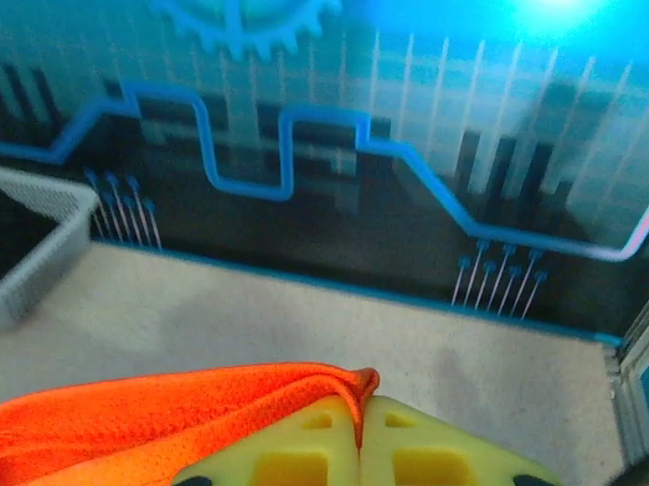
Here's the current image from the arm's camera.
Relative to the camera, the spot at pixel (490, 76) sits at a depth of 0.519 metres.
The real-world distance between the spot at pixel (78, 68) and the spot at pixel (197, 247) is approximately 0.313 metres.
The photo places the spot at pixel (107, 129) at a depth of 0.712 metres.
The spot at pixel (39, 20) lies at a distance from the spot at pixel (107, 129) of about 0.153 metres.
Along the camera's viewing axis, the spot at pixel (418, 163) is 0.614 metres out.
